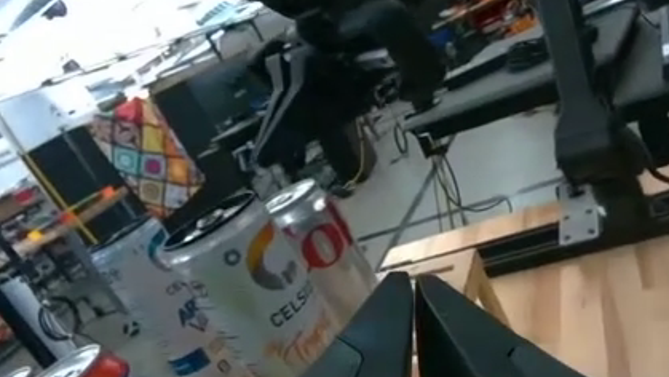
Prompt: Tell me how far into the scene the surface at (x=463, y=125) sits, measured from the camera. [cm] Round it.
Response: approx. 109 centimetres

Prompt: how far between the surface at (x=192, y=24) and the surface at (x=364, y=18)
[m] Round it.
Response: approx. 5.20 metres

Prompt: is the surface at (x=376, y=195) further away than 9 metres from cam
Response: no

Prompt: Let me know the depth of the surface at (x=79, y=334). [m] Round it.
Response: approx. 3.38 metres

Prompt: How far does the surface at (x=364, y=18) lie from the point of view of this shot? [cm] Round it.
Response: approx. 28 centimetres

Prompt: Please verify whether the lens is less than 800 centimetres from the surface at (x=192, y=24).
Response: yes

